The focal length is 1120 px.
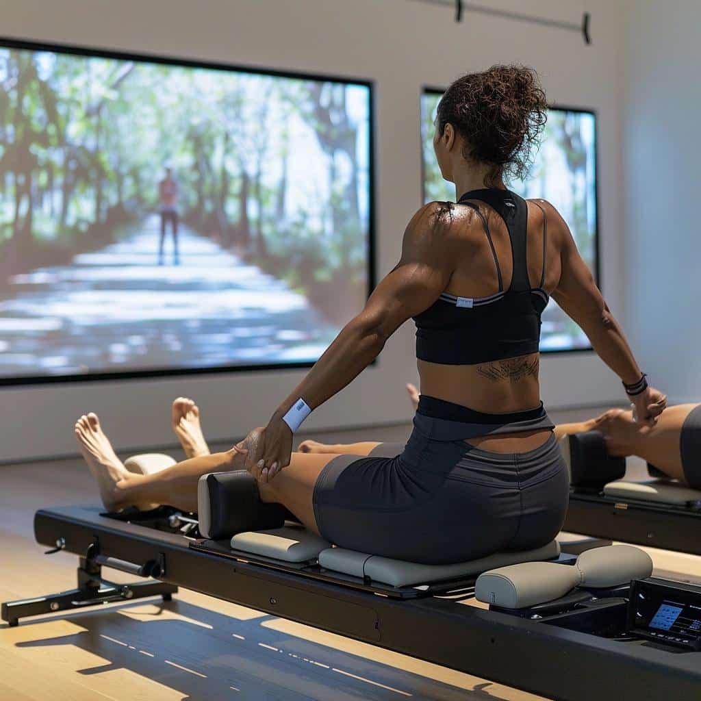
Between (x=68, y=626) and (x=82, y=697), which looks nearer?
(x=82, y=697)

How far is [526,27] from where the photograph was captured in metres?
7.57

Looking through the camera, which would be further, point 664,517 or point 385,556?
point 664,517

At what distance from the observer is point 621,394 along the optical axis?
26.7ft

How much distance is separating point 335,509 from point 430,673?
1.67 feet

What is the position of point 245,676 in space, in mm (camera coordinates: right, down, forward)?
(-221, 686, 2361)

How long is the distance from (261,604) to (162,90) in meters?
4.27

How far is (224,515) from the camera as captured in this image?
2336 mm

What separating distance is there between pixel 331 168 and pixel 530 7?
2038 millimetres

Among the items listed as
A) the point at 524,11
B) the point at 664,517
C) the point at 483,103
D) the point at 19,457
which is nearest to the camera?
the point at 483,103

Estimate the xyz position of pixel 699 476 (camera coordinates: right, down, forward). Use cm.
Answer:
(89, 32, 287)

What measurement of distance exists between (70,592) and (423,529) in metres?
1.26

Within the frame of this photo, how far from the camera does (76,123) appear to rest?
562 cm

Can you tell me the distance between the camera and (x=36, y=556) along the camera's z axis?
11.4 ft

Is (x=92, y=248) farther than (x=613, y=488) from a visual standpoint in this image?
Yes

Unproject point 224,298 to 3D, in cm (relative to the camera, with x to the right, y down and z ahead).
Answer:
(-69, -29, 620)

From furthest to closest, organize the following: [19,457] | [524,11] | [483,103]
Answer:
[524,11] > [19,457] > [483,103]

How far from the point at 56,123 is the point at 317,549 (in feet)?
12.9

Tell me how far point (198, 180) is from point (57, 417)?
150 centimetres

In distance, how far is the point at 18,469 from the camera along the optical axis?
524 cm

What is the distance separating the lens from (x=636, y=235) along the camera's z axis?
318 inches

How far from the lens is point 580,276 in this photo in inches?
86.4

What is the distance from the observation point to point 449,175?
208 centimetres
